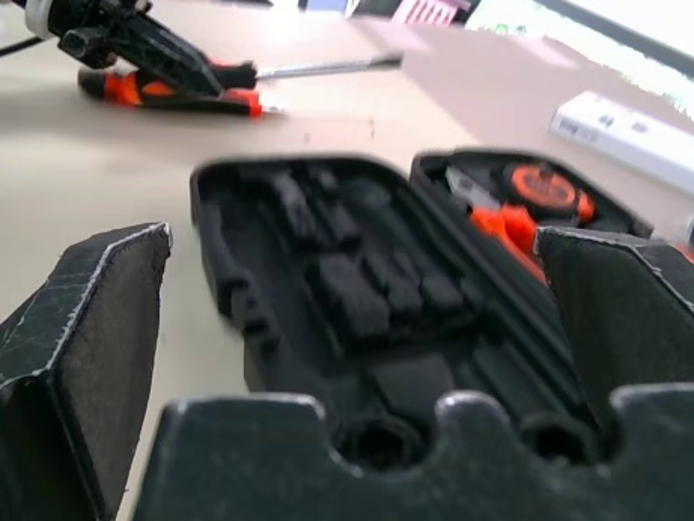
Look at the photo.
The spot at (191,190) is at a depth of 31cm.
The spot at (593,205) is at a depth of 41cm.
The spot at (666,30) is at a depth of 86cm.
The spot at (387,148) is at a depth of 47cm.
